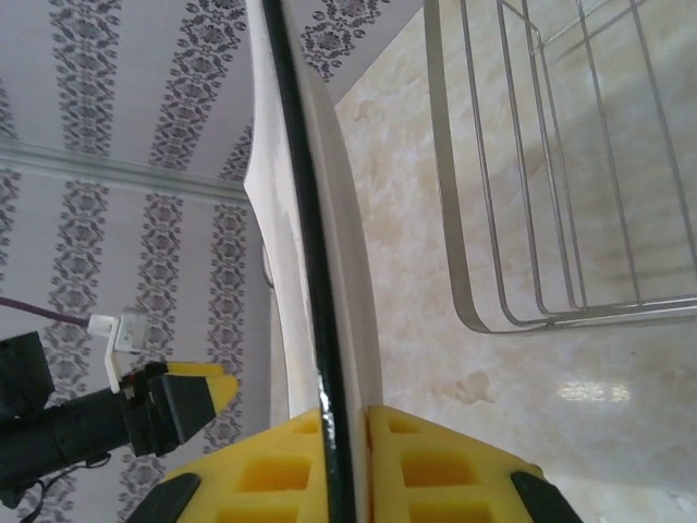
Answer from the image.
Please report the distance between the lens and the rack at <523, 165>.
Its depth is about 13.5 in.

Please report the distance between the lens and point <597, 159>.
Its depth is about 11.5 in.

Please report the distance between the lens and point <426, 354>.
Its depth is about 16.9 in.

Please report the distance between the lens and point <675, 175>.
Its depth is about 9.8 in.

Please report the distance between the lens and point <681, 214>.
Its depth is about 9.7 in.

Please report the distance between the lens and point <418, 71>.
Its depth is about 19.1 in.

